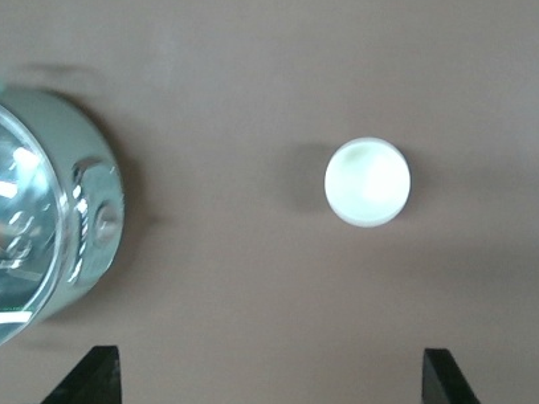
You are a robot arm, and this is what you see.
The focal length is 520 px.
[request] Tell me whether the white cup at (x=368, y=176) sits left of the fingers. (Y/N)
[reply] N
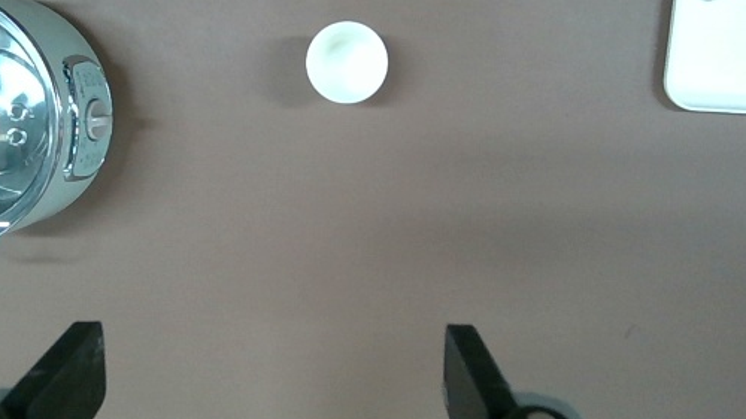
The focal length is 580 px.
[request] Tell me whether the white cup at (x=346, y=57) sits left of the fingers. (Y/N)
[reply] N
